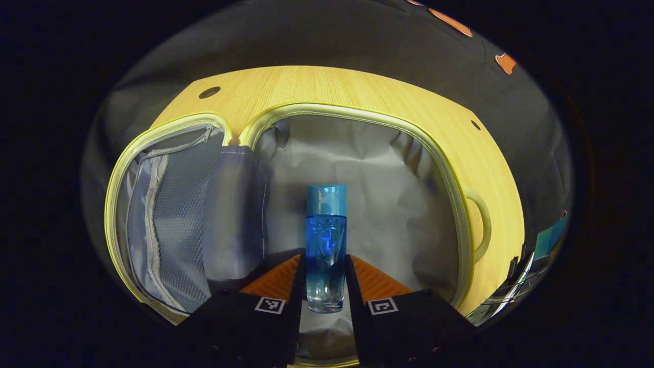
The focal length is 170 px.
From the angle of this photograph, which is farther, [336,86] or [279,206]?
[336,86]

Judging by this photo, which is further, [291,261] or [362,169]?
[362,169]

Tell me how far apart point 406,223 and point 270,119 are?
0.212 meters

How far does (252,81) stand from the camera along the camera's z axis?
28.3 centimetres

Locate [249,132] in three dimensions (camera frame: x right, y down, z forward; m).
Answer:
(-0.073, -0.060, 0.136)

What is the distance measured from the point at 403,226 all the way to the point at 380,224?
3.3 cm

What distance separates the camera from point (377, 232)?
0.582 feet

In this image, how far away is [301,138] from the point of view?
19.1cm

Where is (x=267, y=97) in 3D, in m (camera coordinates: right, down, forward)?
(-0.117, -0.204, 0.263)

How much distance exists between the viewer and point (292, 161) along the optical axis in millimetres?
195

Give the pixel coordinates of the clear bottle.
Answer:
(326, 245)

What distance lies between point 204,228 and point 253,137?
0.340 ft

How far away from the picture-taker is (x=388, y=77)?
374mm

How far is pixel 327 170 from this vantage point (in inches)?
7.81

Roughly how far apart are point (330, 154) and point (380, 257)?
15.7cm

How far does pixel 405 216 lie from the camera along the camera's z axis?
0.618 ft

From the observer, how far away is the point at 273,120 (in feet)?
0.517

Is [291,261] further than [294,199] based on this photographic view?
No

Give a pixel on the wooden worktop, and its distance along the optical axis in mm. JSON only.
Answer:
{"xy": [327, 87], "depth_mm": 299}

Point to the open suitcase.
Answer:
(462, 168)
